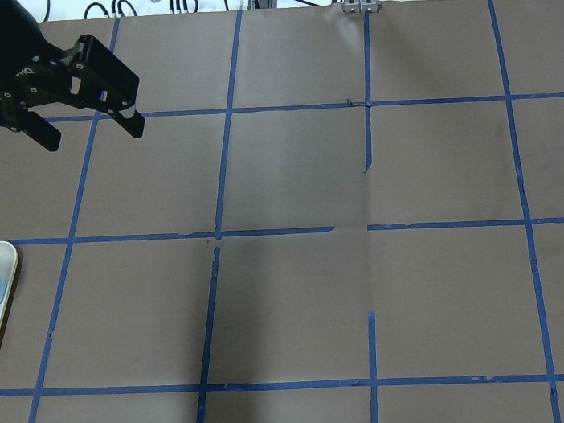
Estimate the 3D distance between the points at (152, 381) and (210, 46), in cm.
61.8
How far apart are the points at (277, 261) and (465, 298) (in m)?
0.291
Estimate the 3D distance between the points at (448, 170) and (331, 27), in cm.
37.3
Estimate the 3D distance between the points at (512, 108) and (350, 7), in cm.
35.9
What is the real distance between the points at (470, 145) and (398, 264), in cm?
24.7
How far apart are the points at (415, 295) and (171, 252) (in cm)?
38.9
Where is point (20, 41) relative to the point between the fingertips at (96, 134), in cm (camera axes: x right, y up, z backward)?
0.3, 4.4, 12.4
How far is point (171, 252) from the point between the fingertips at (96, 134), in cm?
38.4
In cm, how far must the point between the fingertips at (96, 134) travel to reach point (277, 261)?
38.7
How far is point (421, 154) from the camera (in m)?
0.938
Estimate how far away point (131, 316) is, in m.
0.843
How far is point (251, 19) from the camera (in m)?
1.085
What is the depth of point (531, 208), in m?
0.881
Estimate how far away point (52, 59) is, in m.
0.428
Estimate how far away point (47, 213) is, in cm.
92.7
